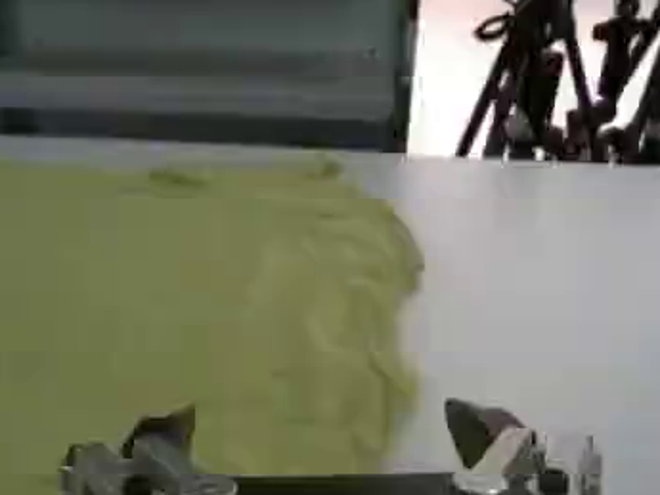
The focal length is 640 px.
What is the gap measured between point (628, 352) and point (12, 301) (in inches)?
14.66

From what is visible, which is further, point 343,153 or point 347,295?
point 343,153

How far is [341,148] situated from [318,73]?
24.5cm

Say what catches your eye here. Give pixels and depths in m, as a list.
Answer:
- T-shirt [33, 337]: 0.357 m

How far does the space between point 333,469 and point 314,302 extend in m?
0.14

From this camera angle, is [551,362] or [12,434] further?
[551,362]

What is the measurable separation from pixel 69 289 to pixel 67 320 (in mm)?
40

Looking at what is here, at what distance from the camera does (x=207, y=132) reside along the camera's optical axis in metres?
1.50

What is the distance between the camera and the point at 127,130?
1519 mm

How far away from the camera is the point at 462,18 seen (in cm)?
141.1

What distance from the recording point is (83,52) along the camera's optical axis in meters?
1.44

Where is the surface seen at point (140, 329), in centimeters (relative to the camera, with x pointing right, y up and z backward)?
(-11.2, -4.8, -36.7)

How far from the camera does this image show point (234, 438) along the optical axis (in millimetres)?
288

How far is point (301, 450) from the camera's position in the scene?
0.28 metres

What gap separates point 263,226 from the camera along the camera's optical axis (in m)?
0.50

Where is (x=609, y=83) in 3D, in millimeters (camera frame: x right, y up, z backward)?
(513, 300, -1197)

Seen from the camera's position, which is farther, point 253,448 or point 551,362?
point 551,362

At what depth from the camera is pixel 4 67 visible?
52.97 inches
